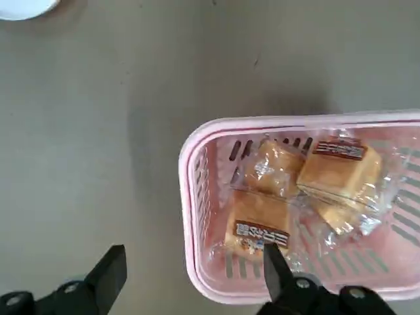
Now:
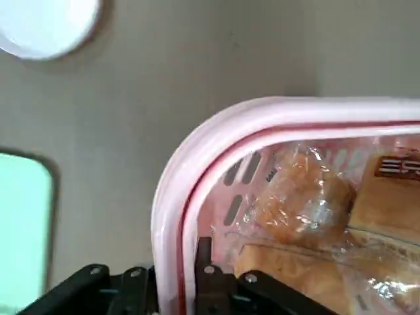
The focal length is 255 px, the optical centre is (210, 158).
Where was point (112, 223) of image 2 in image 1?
[102, 184]
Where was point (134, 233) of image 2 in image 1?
[123, 193]
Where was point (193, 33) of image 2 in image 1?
out of view
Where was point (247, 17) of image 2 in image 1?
out of view
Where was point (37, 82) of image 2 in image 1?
[18, 45]
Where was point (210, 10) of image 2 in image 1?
out of view
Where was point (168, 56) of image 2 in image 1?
[149, 17]
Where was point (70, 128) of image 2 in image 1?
[56, 92]
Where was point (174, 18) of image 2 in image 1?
out of view
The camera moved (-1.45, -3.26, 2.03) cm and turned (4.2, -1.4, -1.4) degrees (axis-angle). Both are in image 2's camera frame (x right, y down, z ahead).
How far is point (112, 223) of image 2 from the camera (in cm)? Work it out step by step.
Same point in image 1: (102, 184)
Lens distortion: small
Without the rotation = (102, 184) rotated by (-4.2, 1.4, 1.4) degrees = (107, 200)
Disparity in y = 200 - 223 = -23 px
Pixels from centre = 200 - 158 = 42 px
Depth = (focal length × move down - pixels from centre × move ahead) / disparity = (255 × (-3.26) - 42 × 2.03) / (-23) = (-831.3 - 85.26) / (-23) = -916.56 / (-23) = 39.9 cm
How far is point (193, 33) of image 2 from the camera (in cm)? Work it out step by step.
Same point in image 1: out of view, so can't triangulate
Depth by eye ≈ 34.4 cm
